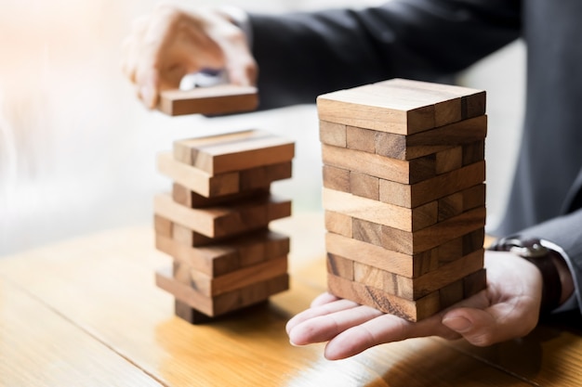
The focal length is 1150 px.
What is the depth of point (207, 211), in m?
0.759
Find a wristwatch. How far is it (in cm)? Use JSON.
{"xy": [540, 262], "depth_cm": 76.7}
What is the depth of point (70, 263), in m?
0.905
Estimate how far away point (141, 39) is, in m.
0.853
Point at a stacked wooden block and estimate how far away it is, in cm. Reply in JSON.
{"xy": [404, 194], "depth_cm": 65.9}
